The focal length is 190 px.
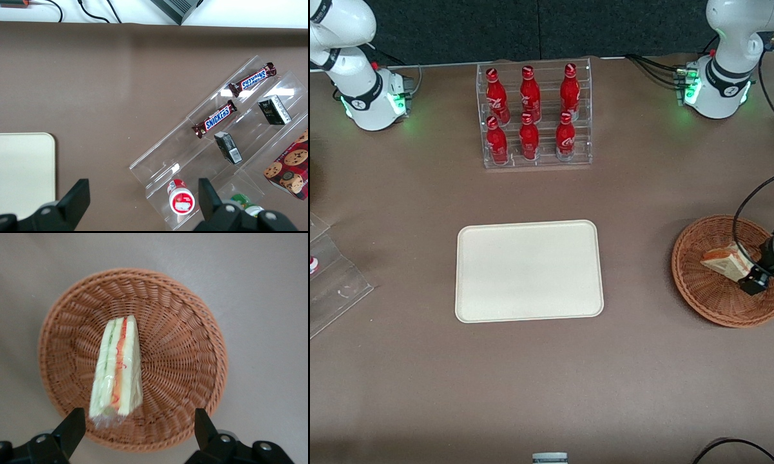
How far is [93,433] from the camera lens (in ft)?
1.05

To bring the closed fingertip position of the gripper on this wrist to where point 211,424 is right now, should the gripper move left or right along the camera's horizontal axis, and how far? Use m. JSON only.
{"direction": "right", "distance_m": 0.048}

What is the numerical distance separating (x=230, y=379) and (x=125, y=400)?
0.20 metres

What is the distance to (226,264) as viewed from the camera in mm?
291

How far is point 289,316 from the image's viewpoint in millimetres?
300

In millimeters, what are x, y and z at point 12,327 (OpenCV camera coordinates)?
(-266, -44, 344)

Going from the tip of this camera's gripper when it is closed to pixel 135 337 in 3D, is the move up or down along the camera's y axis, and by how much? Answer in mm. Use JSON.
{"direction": "up", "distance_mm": 73}

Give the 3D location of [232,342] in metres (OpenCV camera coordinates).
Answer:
(0.132, -0.015, 0.318)

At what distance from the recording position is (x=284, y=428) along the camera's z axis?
345mm

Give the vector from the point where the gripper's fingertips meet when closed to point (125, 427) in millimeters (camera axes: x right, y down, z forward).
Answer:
(-43, 86, 175)

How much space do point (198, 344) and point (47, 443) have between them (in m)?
0.24

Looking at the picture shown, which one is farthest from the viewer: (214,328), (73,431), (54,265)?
(54,265)

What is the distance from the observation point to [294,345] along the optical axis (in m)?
0.31

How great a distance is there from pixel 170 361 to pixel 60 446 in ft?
0.74

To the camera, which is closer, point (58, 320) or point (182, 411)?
point (58, 320)

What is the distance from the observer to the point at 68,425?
4.73 inches

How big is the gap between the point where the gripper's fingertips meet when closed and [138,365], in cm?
13.3

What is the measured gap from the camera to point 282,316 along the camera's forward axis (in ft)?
0.99

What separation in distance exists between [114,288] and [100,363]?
0.12m

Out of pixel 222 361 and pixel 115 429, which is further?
pixel 115 429

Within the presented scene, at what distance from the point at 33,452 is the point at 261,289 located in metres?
0.34

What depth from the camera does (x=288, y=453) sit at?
1.168 ft

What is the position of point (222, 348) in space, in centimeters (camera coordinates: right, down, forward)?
(9.3, -0.3, 26.0)

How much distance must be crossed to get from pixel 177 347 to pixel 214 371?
7.1 centimetres

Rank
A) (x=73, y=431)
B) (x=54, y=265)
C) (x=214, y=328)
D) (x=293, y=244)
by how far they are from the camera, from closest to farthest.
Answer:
(x=73, y=431) < (x=214, y=328) < (x=293, y=244) < (x=54, y=265)

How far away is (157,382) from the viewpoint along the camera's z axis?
0.33 meters
